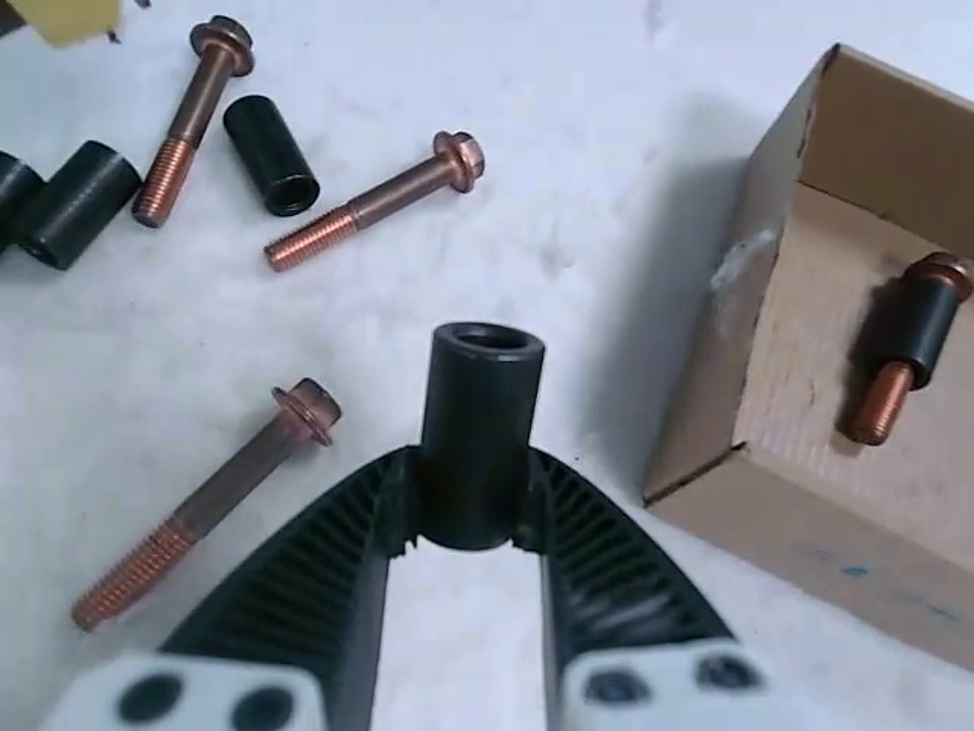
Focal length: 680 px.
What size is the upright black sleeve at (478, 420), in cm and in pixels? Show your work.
Actual span ≈ 3.9 cm
Opposite edges: (464, 550), (490, 324)
Span in the image = √((490 − 464)² + (550 − 324)²) = 227 px
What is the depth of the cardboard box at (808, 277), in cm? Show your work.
Actual span ≈ 15.5 cm
Opposite edges: (808, 75), (808, 593)
Span in the image = 593 − 75 = 518 px
Distance from the camera = focal length × actual span / span in the image = 680 × 15.5 / 518 = 20.3 cm
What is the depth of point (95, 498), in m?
0.17
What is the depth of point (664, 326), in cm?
21.6
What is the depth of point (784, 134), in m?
0.22
